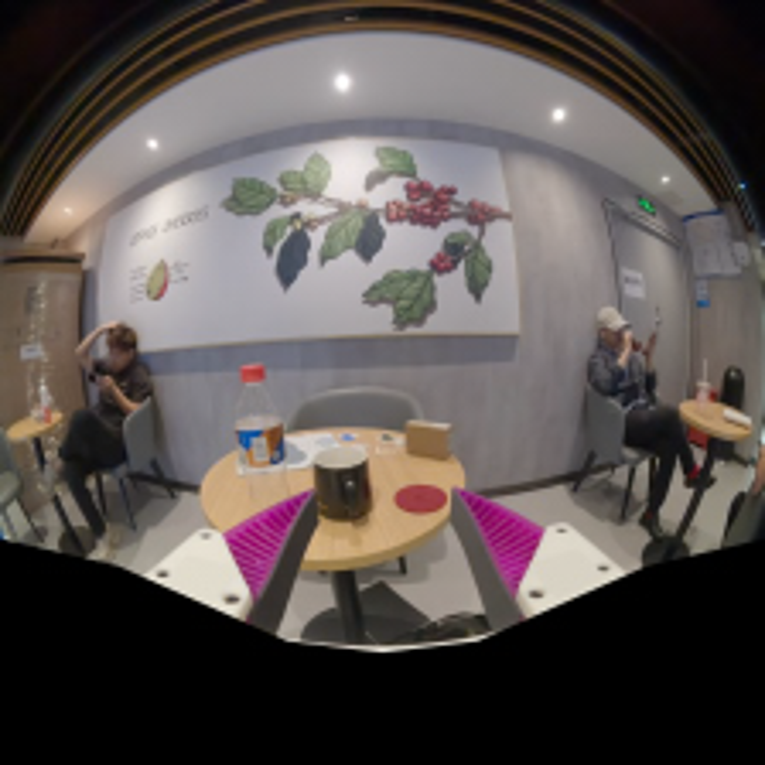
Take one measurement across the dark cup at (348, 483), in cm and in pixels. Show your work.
True span: about 7.8 cm
Endpoints: (315, 483), (367, 483)
Span in the image = 367 - 315 = 52 px
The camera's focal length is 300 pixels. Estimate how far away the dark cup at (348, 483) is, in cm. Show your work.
Depth = focal length * true span / span in the image = 300 * 7.8 / 52 = 45.0 cm
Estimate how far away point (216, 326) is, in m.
1.486
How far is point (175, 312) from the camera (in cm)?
146.0
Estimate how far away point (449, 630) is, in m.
0.688
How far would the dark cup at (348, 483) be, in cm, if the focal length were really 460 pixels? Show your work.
Depth = focal length * true span / span in the image = 460 * 7.8 / 52 = 69.0 cm
